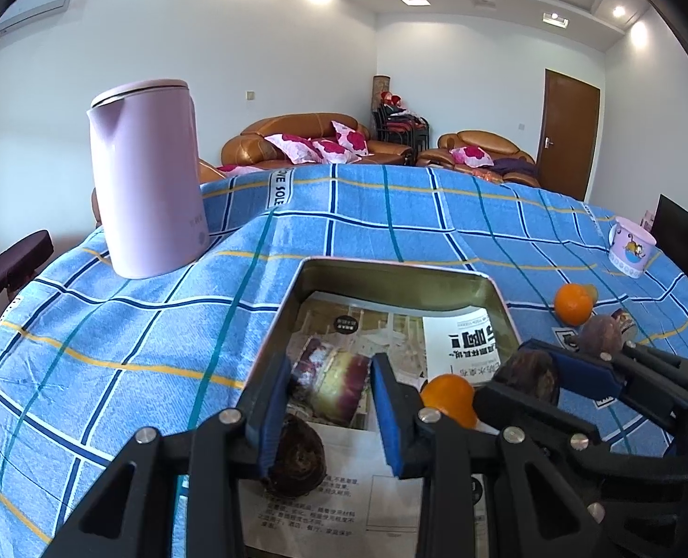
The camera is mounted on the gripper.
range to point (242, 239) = 30.7 centimetres
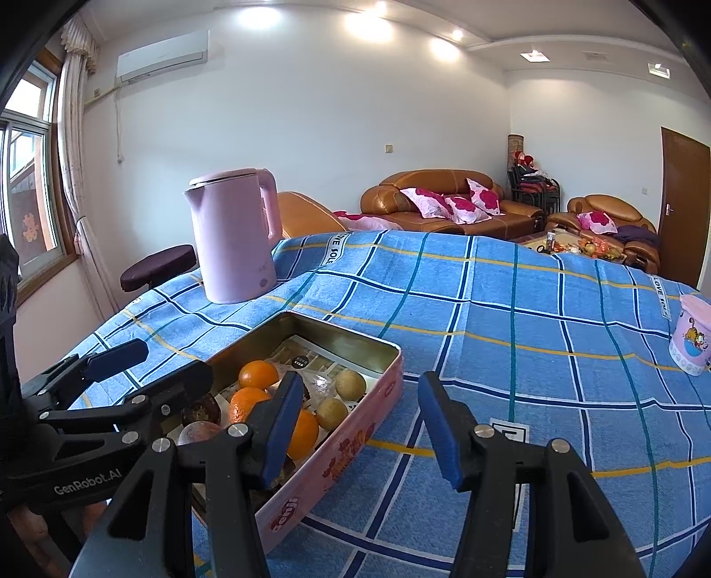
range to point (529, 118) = 281.7 centimetres
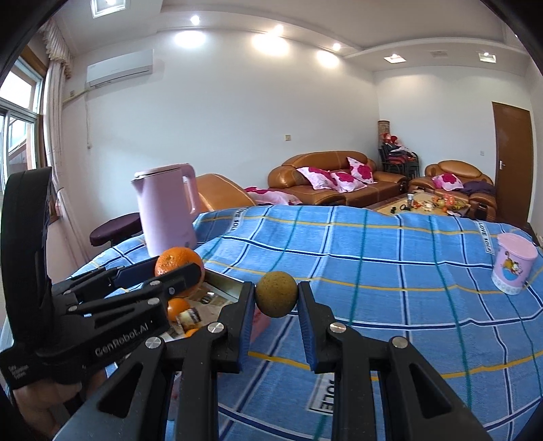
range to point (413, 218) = 37.0 centimetres
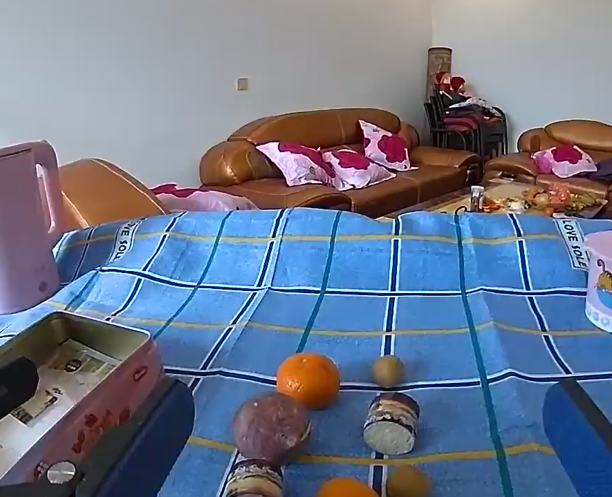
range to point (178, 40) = 239.5 centimetres
